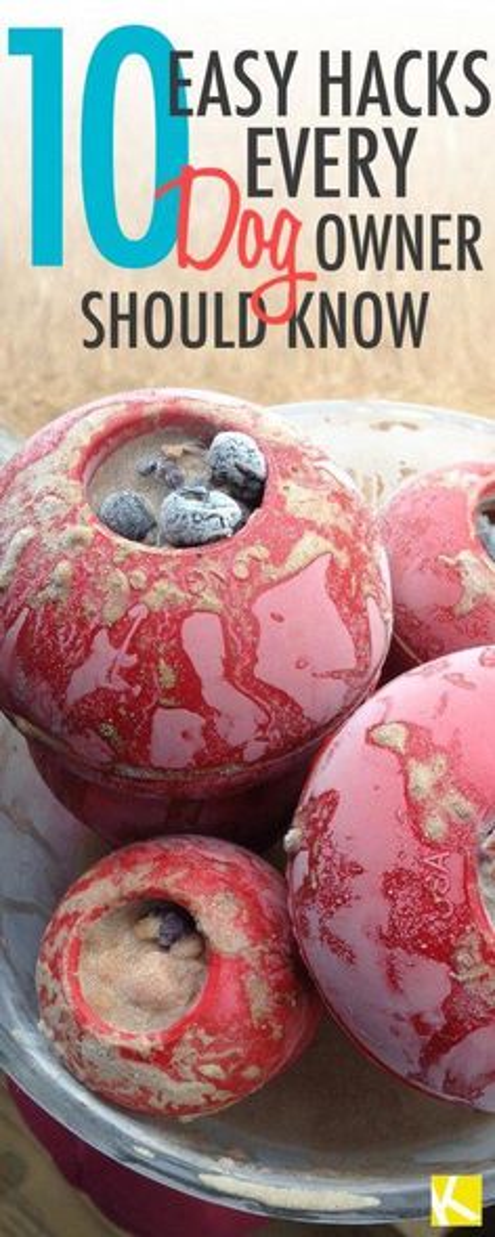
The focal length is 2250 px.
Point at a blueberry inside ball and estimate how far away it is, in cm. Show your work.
Position in the image: (198, 516)
Opposite edges: (160, 521), (242, 510)
Apparent size = sqrt((242 - 160)**2 + (521 - 510)**2) = 83 px
True size ~ 1.5 cm
Distance = focal length * true size / apparent size = 2250 * 1.5 / 83 = 40.7 cm
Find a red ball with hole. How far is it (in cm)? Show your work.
Position in the image: (175, 978)
Opposite edges: (170, 837), (181, 1116)
Apparent size = sqrt((181 - 170)**2 + (1116 - 837)**2) = 279 px
True size ~ 5.2 cm
Distance = focal length * true size / apparent size = 2250 * 5.2 / 279 = 41.9 cm
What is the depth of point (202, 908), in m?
0.416
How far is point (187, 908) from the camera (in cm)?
41.7
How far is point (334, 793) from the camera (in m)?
0.406
